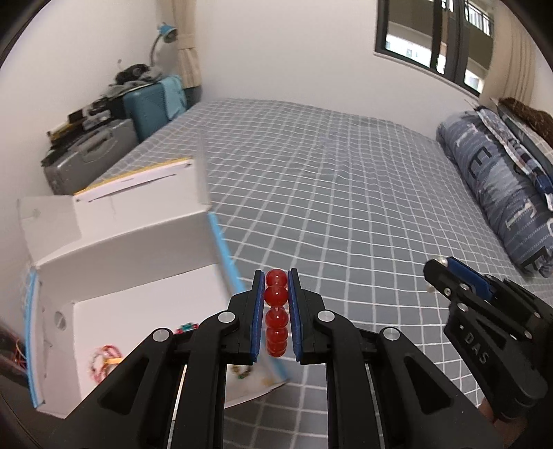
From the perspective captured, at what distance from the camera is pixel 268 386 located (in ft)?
0.729

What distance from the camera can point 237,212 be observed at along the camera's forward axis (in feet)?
1.522

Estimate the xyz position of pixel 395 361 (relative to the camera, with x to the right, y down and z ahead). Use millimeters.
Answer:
(36, 40, 46)

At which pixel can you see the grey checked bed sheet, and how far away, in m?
(346,193), 0.552 m

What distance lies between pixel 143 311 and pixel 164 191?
0.926 feet

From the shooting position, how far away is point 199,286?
12.67 inches

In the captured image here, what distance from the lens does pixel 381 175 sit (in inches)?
25.55

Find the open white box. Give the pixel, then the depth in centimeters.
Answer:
(138, 249), 26.0 centimeters

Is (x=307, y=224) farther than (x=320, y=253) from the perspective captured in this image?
Yes

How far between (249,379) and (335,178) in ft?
1.815

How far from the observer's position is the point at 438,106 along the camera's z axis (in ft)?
2.473

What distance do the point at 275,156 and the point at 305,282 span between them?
473mm

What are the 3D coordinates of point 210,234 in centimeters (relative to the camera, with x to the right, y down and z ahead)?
(-9.5, 1.2, 30.4)

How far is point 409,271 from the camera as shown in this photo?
0.362 metres

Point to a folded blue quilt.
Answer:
(498, 193)

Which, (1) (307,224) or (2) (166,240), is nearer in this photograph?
(2) (166,240)

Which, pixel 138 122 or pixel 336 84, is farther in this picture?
pixel 336 84

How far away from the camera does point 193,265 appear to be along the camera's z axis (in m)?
0.332

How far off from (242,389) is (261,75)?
1260mm

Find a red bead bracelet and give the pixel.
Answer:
(275, 313)

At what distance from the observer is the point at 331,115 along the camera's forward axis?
943 mm

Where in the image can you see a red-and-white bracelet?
(104,359)
